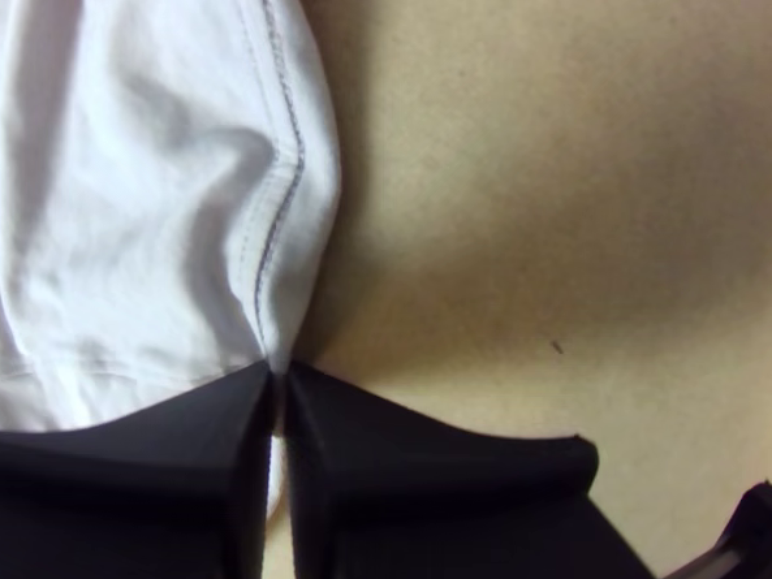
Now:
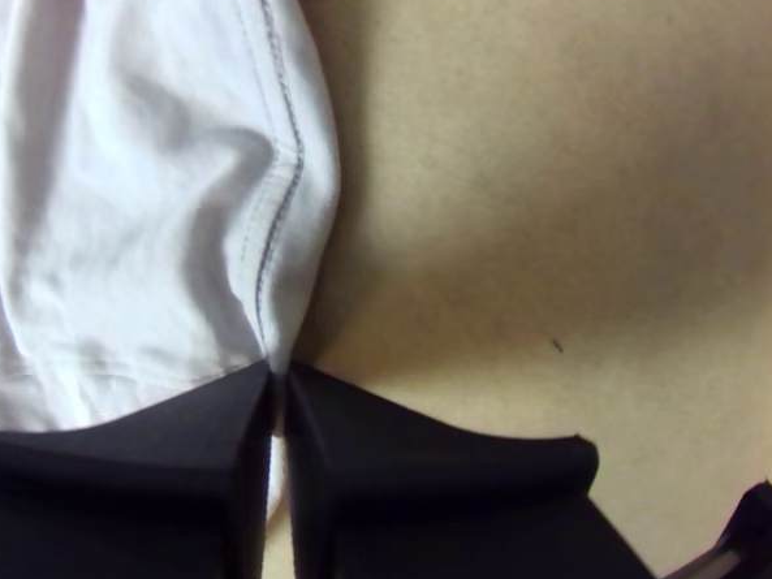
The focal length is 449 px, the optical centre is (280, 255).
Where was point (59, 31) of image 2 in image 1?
[58, 30]
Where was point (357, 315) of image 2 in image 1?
[357, 316]
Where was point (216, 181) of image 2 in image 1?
[216, 181]
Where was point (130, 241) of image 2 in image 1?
[130, 241]
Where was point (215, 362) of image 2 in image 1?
[215, 362]
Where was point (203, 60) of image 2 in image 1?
[204, 59]
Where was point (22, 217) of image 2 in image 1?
[21, 216]
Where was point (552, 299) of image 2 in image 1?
[552, 301]
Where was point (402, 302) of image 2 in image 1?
[403, 303]
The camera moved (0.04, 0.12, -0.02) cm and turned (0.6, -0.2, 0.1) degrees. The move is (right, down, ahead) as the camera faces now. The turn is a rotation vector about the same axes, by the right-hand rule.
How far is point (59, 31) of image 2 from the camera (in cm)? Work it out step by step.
Match in image 1: (58, 30)
Lens distortion: too large to triangulate
Depth: about 11.5 cm
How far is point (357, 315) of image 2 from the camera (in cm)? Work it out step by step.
Match in image 1: (357, 316)
Lens distortion: small
With the camera's turn undone = (357, 316) rotated by (-0.6, 0.2, -0.1) degrees = (359, 321)
Parallax in y = 321 - 315 = 6 px, too small to triangulate
Depth: about 10.6 cm
